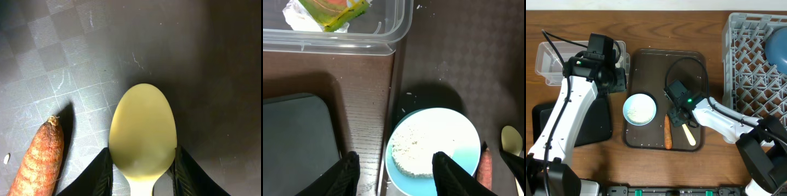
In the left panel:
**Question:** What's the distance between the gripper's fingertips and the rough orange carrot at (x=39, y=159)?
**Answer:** about 48 mm

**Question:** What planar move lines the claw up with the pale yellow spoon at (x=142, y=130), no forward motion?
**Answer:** 2 mm to the right, 21 mm up

